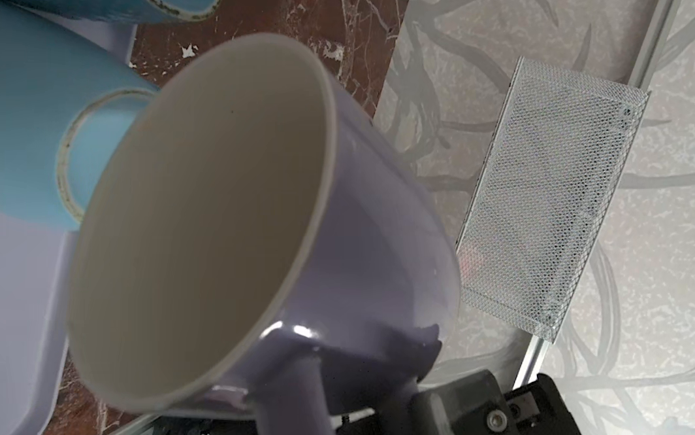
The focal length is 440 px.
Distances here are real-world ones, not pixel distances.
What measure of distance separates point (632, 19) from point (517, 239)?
359 mm

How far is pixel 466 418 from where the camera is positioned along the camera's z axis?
145mm

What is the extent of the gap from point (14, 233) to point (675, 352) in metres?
0.806

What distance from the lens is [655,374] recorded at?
0.637m

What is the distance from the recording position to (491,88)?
0.714 metres

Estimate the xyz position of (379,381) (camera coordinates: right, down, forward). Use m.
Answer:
(0.008, 0.037, 0.105)

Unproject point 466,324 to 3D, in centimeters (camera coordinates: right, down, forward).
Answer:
(21.1, 17.5, 74.5)

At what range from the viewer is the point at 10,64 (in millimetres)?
178

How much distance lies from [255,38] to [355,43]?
49.1cm

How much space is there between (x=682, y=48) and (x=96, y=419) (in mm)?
837

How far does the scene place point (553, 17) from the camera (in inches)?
26.48

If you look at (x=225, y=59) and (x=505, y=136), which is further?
(x=505, y=136)

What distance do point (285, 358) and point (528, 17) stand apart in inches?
29.57

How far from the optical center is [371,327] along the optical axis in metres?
0.096

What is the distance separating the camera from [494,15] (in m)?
0.707

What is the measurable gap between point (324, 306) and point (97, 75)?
0.145 metres

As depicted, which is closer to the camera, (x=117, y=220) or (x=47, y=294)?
(x=117, y=220)

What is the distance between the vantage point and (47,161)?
0.169 m

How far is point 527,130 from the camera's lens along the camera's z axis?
663mm

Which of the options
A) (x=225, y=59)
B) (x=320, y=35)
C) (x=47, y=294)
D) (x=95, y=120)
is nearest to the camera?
(x=225, y=59)

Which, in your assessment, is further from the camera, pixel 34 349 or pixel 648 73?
pixel 648 73

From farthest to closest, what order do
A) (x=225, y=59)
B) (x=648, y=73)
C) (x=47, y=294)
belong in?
(x=648, y=73) > (x=47, y=294) > (x=225, y=59)

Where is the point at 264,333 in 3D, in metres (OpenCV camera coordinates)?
(-0.014, 0.019, 0.079)
